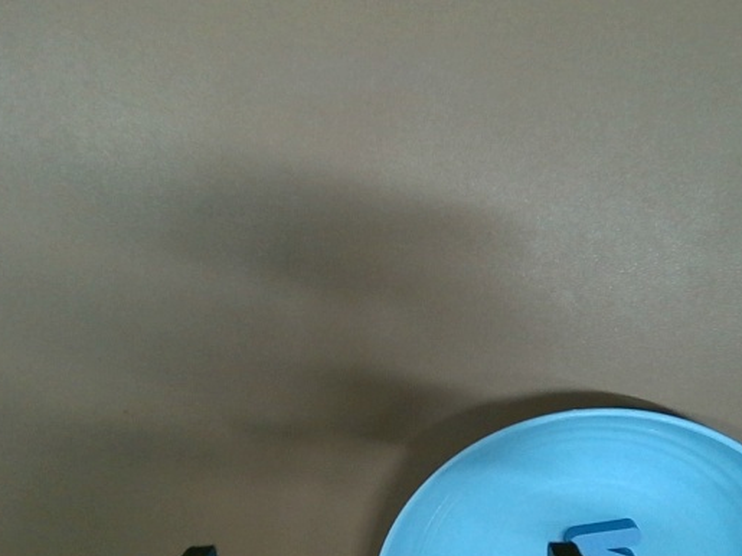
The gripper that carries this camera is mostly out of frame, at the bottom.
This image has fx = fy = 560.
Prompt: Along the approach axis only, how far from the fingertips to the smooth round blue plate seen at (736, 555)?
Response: 7 centimeters forward.

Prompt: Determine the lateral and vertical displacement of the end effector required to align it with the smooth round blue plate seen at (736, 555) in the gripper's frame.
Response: Move 15 centimeters right and 4 centimeters down.

